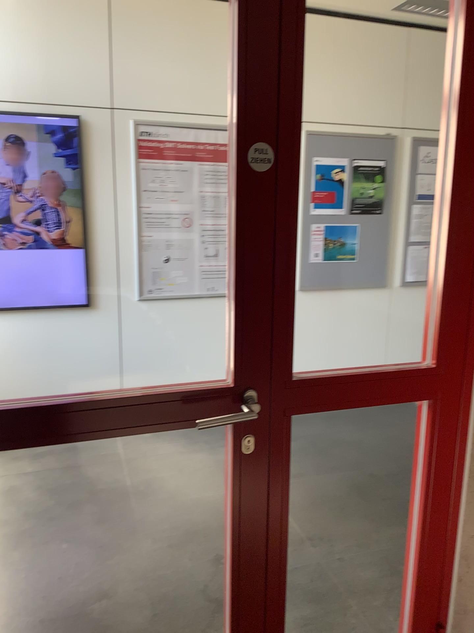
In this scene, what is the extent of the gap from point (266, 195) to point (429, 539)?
3.53 ft

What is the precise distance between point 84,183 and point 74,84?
24.4 inches

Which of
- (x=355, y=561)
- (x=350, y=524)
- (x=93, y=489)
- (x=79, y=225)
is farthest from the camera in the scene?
(x=79, y=225)

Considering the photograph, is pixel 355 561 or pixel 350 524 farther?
pixel 350 524

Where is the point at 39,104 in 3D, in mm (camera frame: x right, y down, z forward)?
(-1268, -1345, 3375)

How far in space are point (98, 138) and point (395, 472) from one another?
2.83 meters

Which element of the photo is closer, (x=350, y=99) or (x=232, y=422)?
(x=232, y=422)

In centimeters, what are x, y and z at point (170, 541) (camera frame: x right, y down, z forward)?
(-31, 104, 242)

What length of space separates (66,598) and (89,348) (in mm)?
1927

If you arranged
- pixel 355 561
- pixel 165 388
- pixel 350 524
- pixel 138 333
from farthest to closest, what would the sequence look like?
pixel 138 333 → pixel 350 524 → pixel 355 561 → pixel 165 388

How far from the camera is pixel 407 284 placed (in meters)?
4.51

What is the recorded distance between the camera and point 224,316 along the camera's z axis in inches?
47.2

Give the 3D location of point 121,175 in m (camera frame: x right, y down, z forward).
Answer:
(-0.80, -0.95, 3.60)

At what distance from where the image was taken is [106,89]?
3479 mm

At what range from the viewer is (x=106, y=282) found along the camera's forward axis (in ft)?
12.2

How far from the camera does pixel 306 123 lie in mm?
3982

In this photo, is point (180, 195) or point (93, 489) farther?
point (180, 195)

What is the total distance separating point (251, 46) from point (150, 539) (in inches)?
83.7

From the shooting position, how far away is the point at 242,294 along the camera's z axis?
1.19m

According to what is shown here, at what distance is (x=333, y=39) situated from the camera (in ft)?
12.8

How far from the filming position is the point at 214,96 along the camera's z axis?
371 centimetres

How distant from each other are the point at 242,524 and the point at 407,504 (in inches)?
63.3

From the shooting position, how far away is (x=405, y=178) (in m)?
4.34
